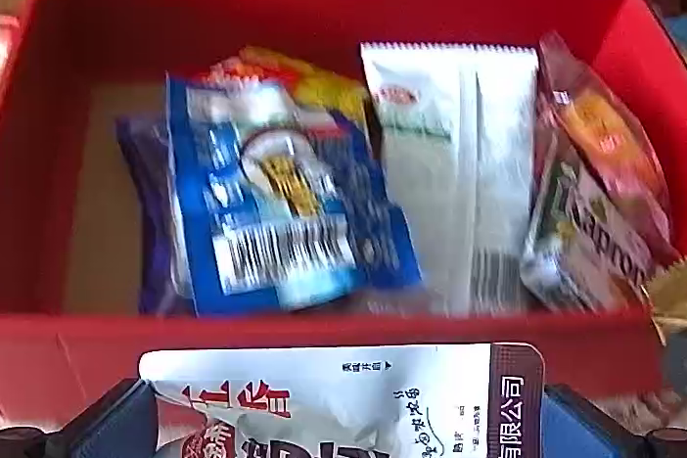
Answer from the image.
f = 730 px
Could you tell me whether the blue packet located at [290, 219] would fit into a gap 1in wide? No.
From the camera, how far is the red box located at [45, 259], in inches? Looks like 10.2in.
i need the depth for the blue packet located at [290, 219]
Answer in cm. It's roughly 21.3cm from the lens.
